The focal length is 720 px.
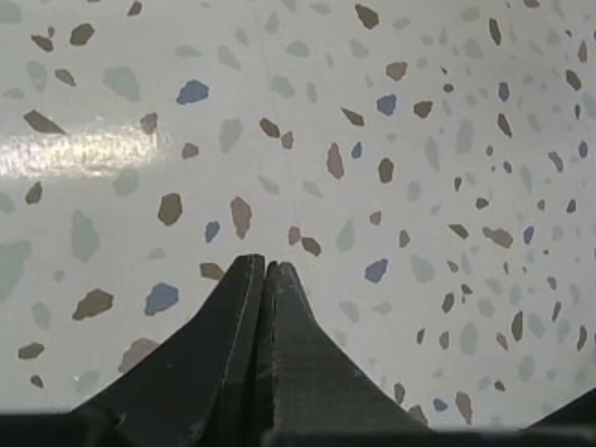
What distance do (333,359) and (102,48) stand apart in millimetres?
273

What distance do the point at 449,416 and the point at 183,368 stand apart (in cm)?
37.1

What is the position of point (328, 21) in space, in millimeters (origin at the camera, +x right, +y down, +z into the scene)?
(18, -120, 417)

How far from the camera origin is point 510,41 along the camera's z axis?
52.5cm

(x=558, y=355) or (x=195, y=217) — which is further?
(x=558, y=355)

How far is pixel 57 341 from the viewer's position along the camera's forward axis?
0.303 metres

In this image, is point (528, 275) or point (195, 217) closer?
point (195, 217)

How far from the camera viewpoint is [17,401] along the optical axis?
291mm

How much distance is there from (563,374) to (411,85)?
229 mm

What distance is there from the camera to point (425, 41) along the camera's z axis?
1.533ft

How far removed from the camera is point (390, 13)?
0.450m

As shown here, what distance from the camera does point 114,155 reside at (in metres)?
0.327

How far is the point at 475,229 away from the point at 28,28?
0.977 feet

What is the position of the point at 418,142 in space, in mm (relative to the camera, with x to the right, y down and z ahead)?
(76, -52, 449)

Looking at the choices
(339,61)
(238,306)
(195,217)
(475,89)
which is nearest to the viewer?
(238,306)

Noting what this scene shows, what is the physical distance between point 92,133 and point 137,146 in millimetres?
22

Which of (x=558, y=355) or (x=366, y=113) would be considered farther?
(x=558, y=355)

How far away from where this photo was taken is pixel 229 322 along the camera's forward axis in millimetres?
106

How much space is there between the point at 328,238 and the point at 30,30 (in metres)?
0.185

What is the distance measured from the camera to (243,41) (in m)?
0.378

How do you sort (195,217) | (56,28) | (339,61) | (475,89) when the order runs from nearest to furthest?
1. (56,28)
2. (195,217)
3. (339,61)
4. (475,89)

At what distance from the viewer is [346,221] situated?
1.330 feet

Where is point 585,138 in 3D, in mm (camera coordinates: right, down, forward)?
(231, -68, 567)
